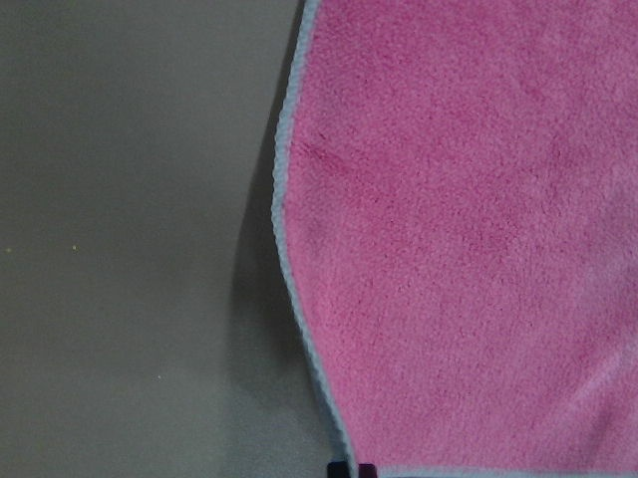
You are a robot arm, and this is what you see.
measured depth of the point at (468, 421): 21.0 centimetres
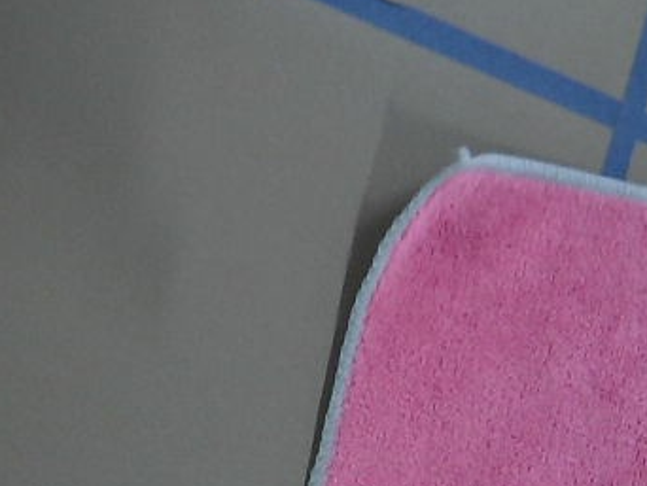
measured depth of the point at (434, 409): 28.3 centimetres
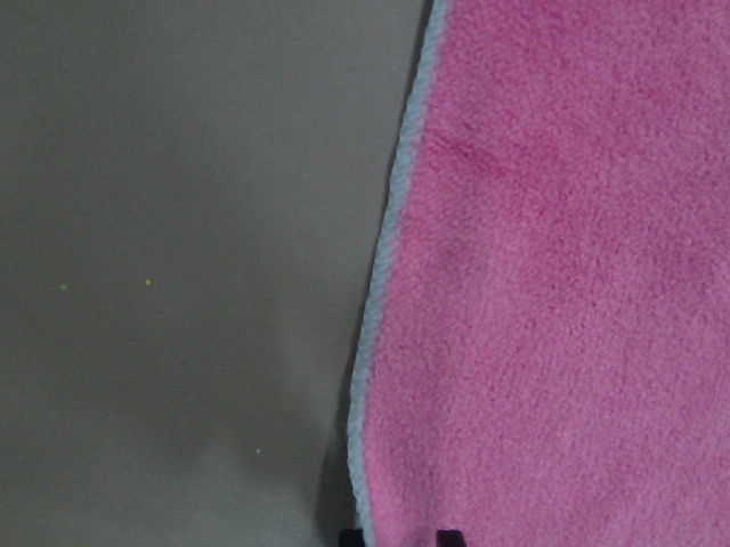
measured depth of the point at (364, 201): 14.8 centimetres
